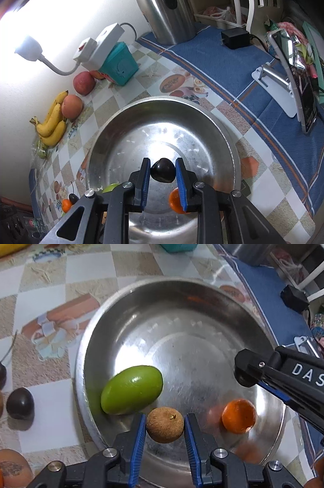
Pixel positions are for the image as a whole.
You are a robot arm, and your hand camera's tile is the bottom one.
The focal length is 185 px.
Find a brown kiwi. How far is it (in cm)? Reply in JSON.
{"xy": [165, 424], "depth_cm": 10.8}
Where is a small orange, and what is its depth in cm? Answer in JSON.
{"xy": [238, 416], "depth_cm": 16.6}
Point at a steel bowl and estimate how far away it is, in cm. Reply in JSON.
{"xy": [130, 296], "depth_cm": 17.6}
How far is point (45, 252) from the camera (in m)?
0.196
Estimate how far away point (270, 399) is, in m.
0.201
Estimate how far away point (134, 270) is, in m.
0.227
